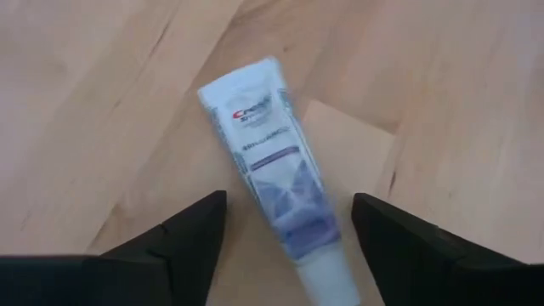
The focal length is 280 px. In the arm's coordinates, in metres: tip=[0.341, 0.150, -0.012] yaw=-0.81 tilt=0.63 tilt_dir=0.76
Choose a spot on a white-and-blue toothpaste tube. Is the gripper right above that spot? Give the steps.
White-and-blue toothpaste tube: at (264, 161)
Where the gripper would land: (296, 201)
Gap right in the picture: about -0.012 m
Gap up in the picture: about 0.012 m
Picture right, in the arm's axes = (cos(yaw), sin(yaw)) = (cos(-0.81), sin(-0.81)) = (0.689, -0.724)
Picture up, in the arm's axes = (-sin(yaw), cos(yaw)) = (0.724, 0.689)
Move = gap right * picture right + gap up * picture up = -0.012 * (0.689, -0.724) + 0.012 * (0.724, 0.689) = (0.000, 0.017) m
Target = tip + move = (0.341, 0.150) + (0.000, 0.017) = (0.341, 0.167) m
Distance to move = sqrt(0.000^2 + 0.017^2) = 0.017 m
Lined up (within 0.02 m)? 0.017 < 0.02, so yes
